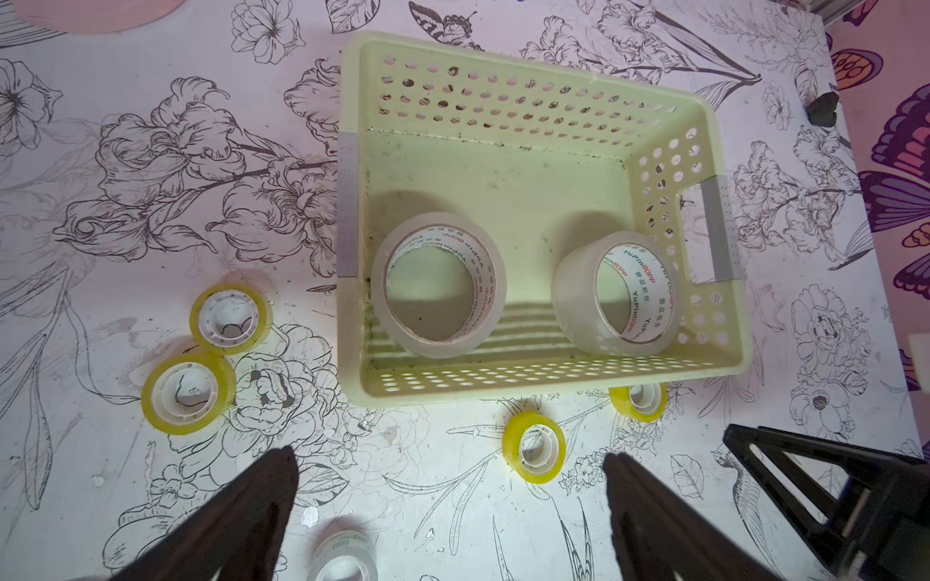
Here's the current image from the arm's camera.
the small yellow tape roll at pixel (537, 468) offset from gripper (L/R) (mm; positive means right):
72
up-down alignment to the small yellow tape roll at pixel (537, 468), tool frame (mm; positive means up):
-154
